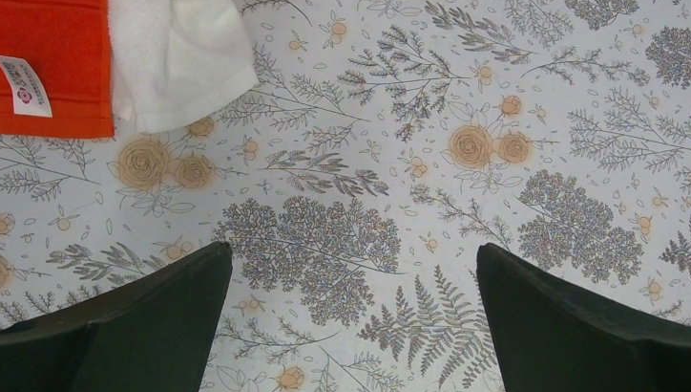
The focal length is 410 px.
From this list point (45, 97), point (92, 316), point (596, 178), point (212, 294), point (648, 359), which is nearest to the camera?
point (648, 359)

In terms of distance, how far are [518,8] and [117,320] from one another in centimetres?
41.8

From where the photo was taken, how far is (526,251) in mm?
357

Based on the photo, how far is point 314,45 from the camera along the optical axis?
36.5cm

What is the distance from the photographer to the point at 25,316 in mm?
326

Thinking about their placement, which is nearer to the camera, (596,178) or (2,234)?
(2,234)

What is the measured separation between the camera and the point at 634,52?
38.6 centimetres

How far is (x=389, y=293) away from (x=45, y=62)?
327mm

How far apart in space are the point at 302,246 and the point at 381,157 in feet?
0.34

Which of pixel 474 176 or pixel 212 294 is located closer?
pixel 212 294

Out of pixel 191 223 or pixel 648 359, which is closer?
pixel 648 359

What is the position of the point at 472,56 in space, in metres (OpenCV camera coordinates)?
(0.118, -0.128, 0.374)

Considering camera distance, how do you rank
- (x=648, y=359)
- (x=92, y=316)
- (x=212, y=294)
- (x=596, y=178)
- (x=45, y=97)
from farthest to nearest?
(x=596, y=178), (x=45, y=97), (x=212, y=294), (x=92, y=316), (x=648, y=359)

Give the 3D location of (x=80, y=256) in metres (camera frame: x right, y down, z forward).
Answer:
(-0.211, 0.048, 0.333)

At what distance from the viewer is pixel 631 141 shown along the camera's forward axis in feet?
1.23

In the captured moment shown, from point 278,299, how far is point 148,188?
14.0 cm

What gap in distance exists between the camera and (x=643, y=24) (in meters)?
0.39

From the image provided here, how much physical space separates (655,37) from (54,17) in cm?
53.2

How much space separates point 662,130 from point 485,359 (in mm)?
276

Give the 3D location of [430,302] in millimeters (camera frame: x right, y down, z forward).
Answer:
(73, 91, 347)

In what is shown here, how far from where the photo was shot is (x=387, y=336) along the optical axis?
34.2 centimetres

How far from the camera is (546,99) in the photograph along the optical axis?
1.227 feet

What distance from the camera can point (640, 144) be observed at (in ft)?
1.23
